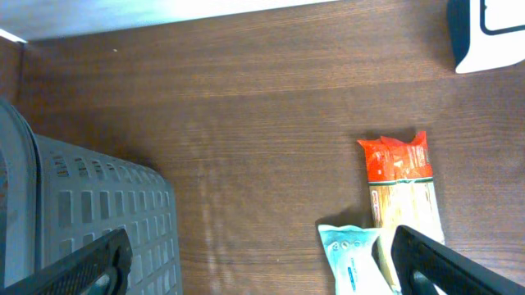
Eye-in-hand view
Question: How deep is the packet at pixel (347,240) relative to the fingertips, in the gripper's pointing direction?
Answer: Roughly 203mm ahead of the tips.

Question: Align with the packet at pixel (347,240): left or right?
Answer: Right.

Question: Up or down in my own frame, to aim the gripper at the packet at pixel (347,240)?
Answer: The gripper should go down.

